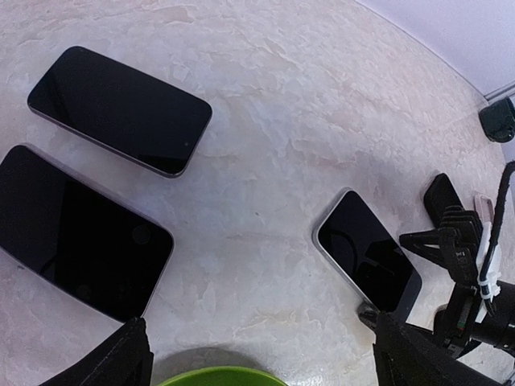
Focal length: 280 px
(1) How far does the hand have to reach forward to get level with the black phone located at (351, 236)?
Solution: Ignoring sideways offset, the black phone located at (351, 236) is ahead of the fingertips along the gripper's pointing direction by 148 millimetres.
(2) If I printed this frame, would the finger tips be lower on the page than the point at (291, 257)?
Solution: Yes.
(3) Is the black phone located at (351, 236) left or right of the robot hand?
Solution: The lateral correction needed for the black phone located at (351, 236) is to the right.
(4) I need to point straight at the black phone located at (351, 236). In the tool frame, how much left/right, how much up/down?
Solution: The in-plane displacement from the gripper axis to the black phone located at (351, 236) amounts to 86 millimetres to the right and 61 millimetres down.
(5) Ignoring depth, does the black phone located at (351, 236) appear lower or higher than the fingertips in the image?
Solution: In the image, the black phone located at (351, 236) appears higher than the fingertips.
